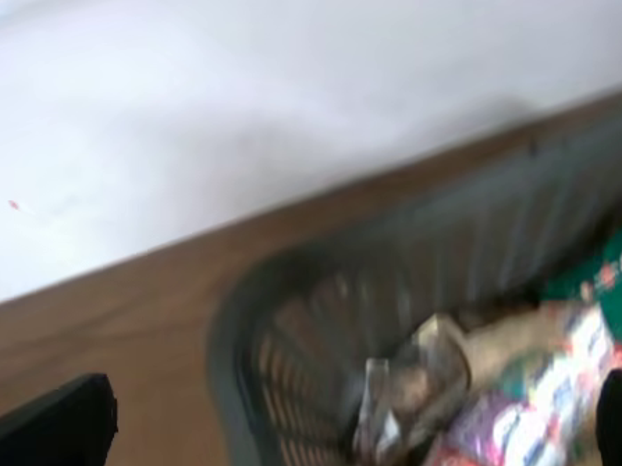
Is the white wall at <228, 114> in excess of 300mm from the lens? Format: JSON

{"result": true}

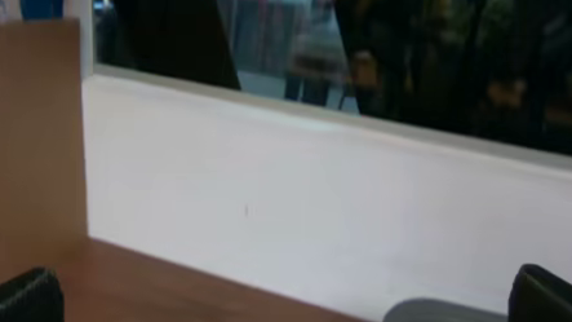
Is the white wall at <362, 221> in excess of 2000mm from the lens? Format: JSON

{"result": false}

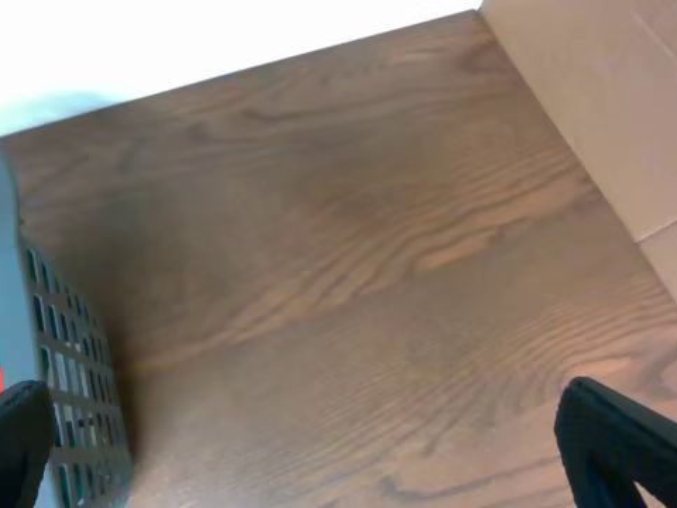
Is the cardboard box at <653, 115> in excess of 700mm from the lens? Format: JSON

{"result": false}

